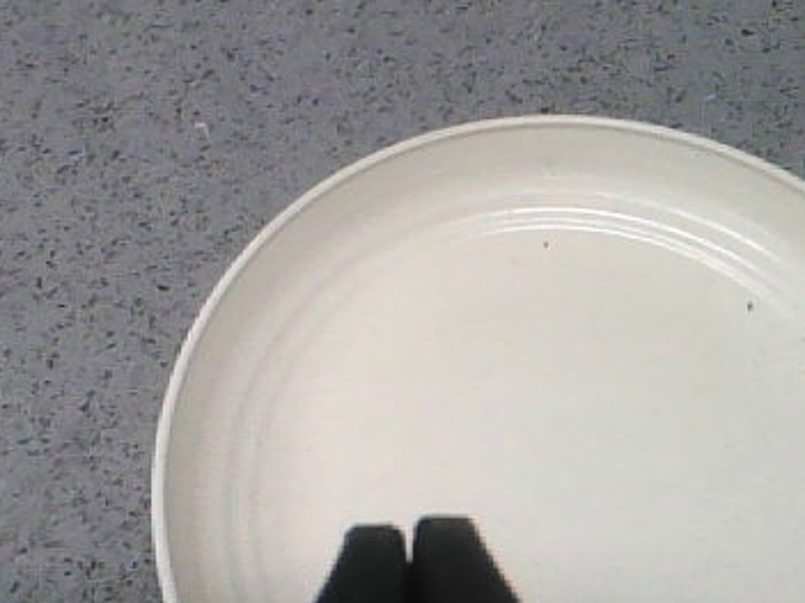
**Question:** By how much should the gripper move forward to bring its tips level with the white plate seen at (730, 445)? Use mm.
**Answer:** 149 millimeters

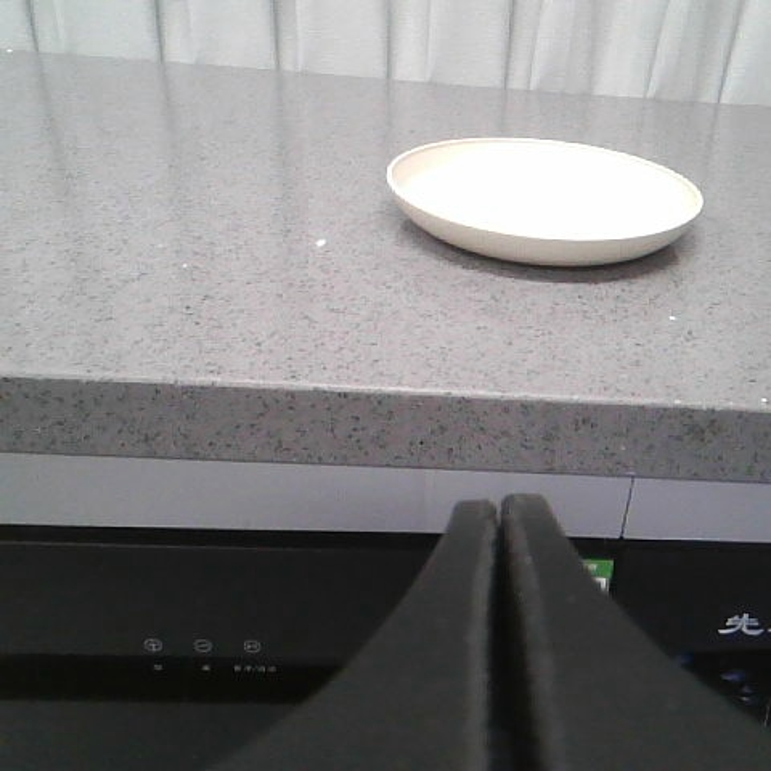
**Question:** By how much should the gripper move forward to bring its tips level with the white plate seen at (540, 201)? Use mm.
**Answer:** 433 millimeters

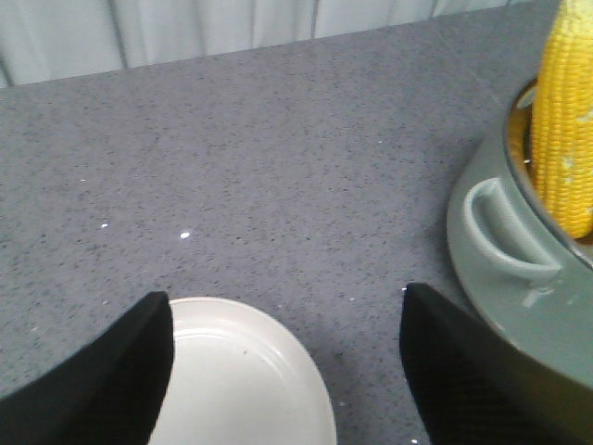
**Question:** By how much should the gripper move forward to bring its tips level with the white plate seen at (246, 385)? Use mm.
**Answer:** 163 millimeters

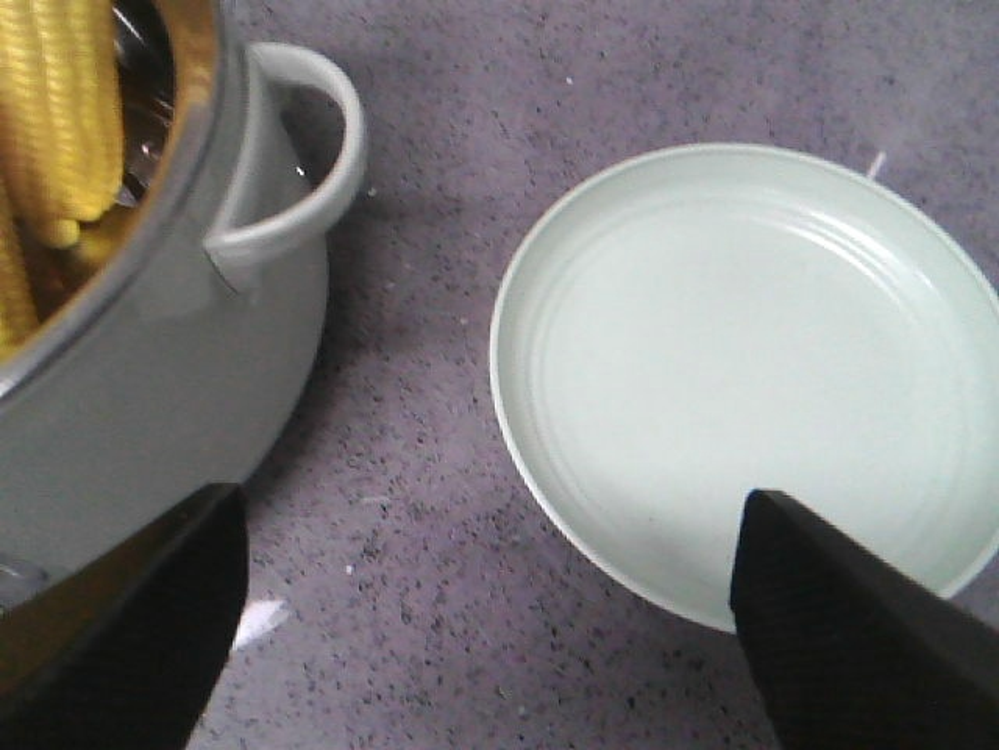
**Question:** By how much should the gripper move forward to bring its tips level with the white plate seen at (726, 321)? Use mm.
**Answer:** 204 millimeters

